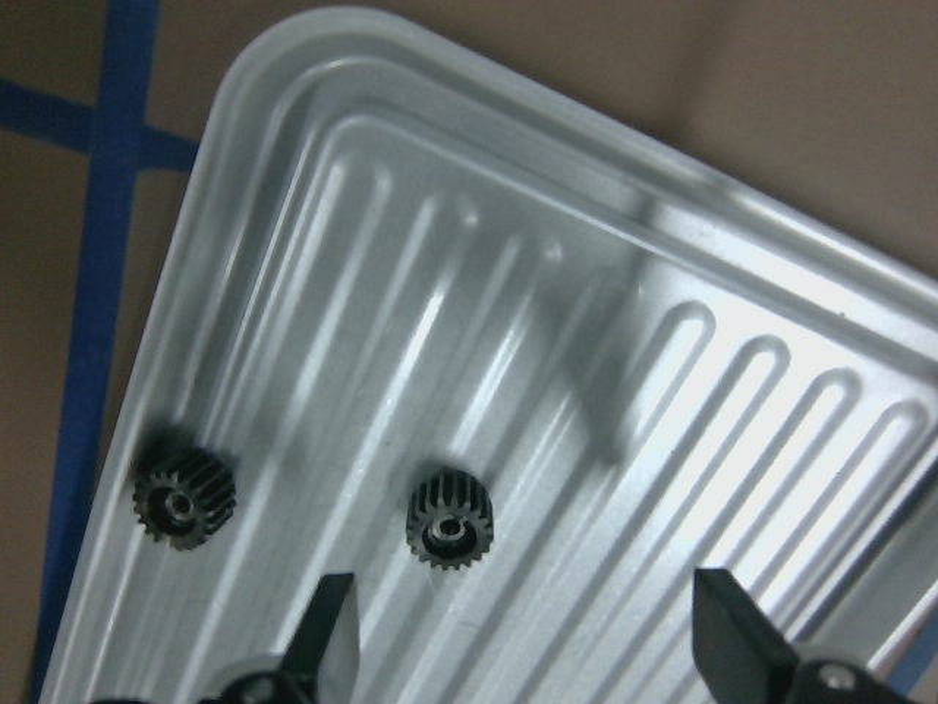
Give your best guess for how wide the small black bearing gear seen at 450,527 is. A rough figure will do. Use a full sentence.
The breadth of the small black bearing gear seen at 450,527 is about 2cm.
From where this photo was taken, how far away is the small black bearing gear seen at 450,527? A rough figure will do. Use a full sentence.
Looking through the camera, the small black bearing gear seen at 450,527 is about 17cm away.
